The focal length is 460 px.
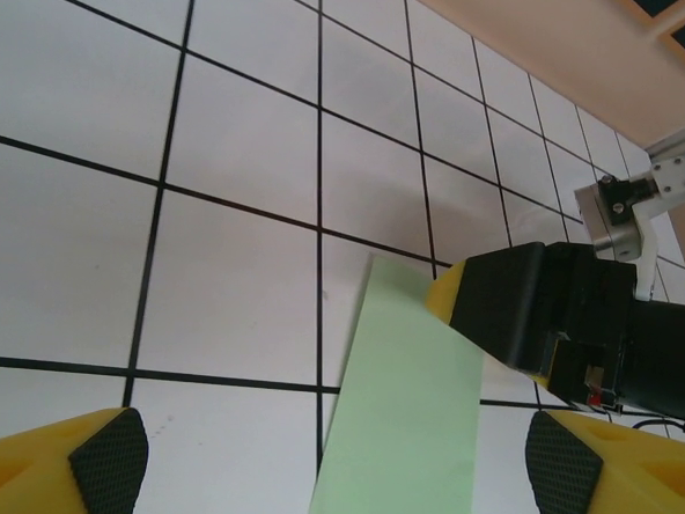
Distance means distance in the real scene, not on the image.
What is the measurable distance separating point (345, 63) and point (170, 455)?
310 mm

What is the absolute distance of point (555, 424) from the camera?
0.084m

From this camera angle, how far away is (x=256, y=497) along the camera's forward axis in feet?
0.702

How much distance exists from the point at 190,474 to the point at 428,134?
31.9 cm

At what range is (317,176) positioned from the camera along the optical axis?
0.310 metres

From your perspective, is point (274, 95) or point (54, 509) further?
point (274, 95)

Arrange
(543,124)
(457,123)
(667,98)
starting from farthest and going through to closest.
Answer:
1. (667,98)
2. (543,124)
3. (457,123)

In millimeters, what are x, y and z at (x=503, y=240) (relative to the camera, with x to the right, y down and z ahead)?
(143, -15, 409)

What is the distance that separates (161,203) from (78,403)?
106 millimetres

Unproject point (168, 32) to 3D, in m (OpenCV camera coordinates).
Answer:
(-0.108, -0.139, 0.282)

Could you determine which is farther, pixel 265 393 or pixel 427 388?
pixel 427 388

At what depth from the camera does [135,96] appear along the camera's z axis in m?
0.254

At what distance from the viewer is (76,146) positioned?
0.225m

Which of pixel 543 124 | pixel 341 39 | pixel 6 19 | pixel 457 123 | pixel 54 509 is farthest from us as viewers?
pixel 543 124

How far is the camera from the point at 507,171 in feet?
1.495

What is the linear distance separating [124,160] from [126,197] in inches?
0.85

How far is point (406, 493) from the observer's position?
0.261 metres

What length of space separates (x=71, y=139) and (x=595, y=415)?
1.433ft

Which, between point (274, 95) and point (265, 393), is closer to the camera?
point (265, 393)

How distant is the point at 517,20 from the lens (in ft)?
1.770

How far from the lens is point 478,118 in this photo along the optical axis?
0.461 meters

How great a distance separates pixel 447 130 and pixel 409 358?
0.738 feet

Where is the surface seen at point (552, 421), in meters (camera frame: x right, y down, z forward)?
(0.039, 0.031, 0.085)
